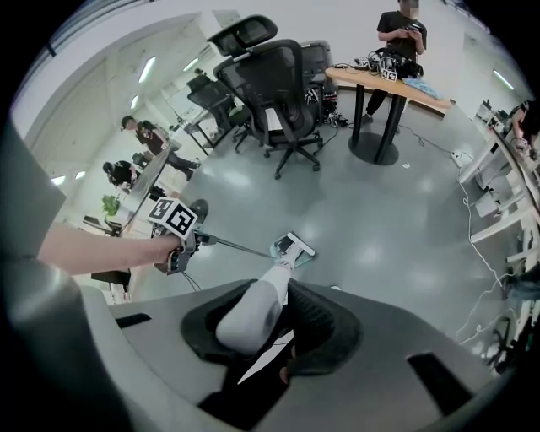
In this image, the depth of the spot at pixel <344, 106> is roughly 63.1 inches.
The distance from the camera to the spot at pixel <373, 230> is 32.9 inches.
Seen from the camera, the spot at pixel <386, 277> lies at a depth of 26.6 inches.
